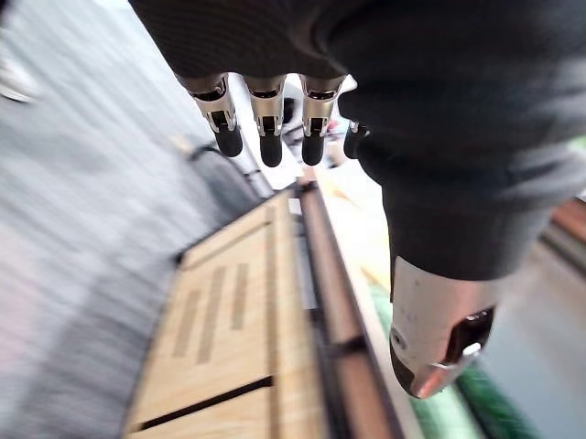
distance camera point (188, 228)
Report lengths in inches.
Roughly 40.0 in.
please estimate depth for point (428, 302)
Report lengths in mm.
Roughly 91 mm.
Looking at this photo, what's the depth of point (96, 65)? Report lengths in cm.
Roughly 104.9 cm.
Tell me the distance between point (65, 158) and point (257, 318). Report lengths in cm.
Roughly 69.2 cm.
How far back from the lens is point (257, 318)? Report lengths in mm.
Roughly 568 mm.
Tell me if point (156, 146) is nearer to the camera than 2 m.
Yes.
